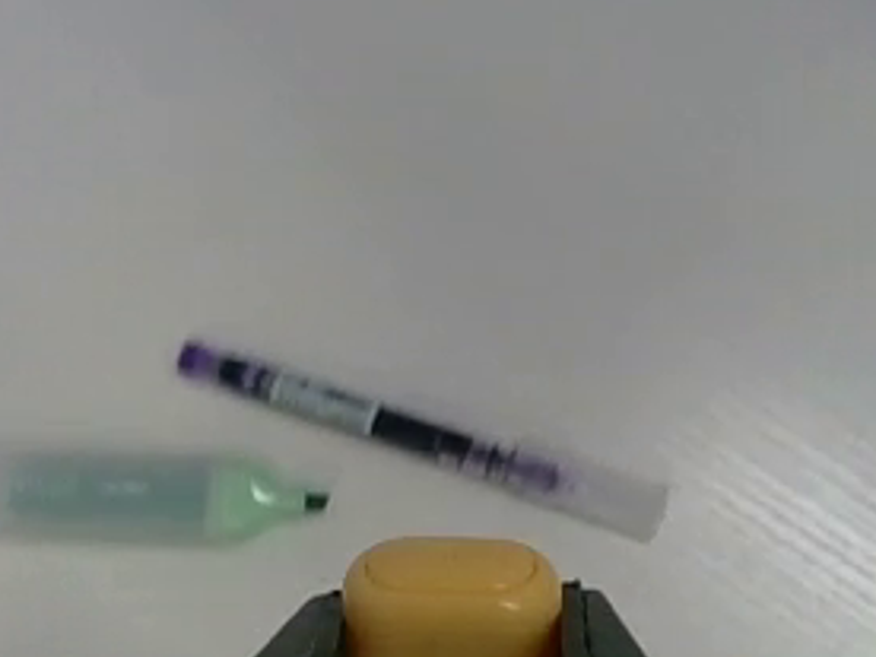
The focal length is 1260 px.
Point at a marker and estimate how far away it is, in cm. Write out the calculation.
Location: (601, 496)
Edge pixels: (179, 365), (660, 515)
Size in pixels = sqrt((660 - 179)^2 + (515 - 365)^2) = 504 px
Physical size ≈ 13.7 cm
Distance from the camera = focal length * physical size / size in pixels = 1260 * 13.7 / 504 = 34.2 cm
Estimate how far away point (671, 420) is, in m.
0.347
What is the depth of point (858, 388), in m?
0.349
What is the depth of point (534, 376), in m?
0.349
